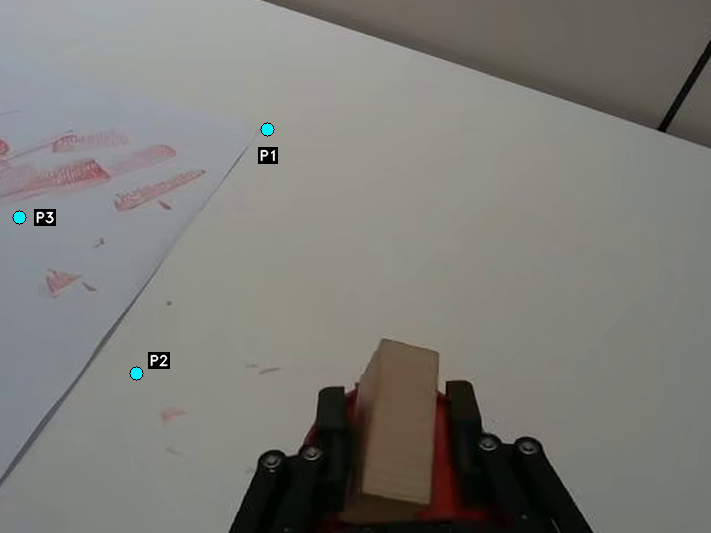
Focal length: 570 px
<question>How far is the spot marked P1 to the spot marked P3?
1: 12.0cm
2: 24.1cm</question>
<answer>1</answer>
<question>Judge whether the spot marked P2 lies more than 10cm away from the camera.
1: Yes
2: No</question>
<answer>1</answer>
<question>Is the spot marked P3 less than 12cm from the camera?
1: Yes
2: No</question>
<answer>2</answer>
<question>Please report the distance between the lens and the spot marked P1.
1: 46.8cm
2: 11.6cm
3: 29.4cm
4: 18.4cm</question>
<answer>3</answer>
